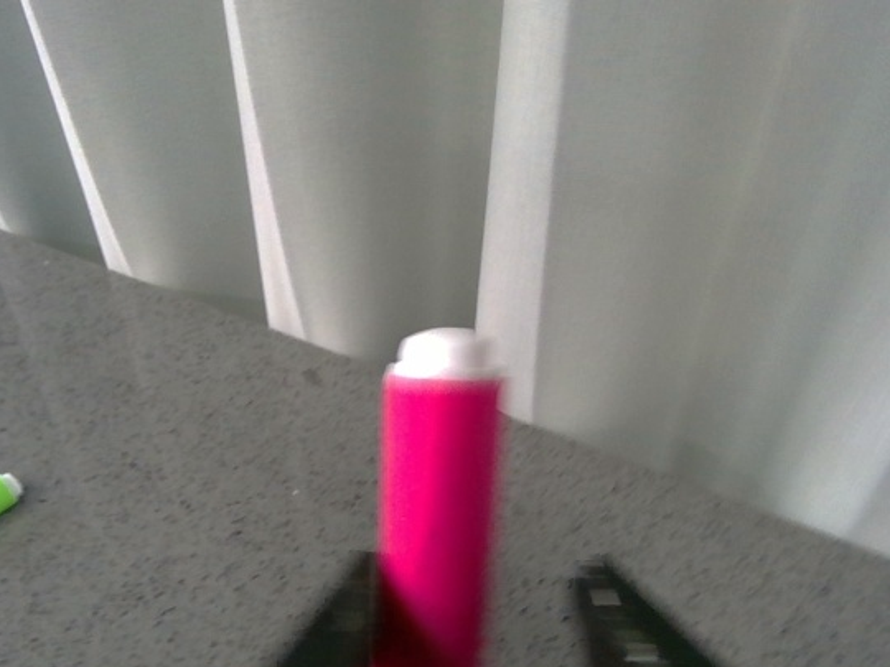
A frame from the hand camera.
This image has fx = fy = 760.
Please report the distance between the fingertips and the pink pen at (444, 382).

3.0 cm

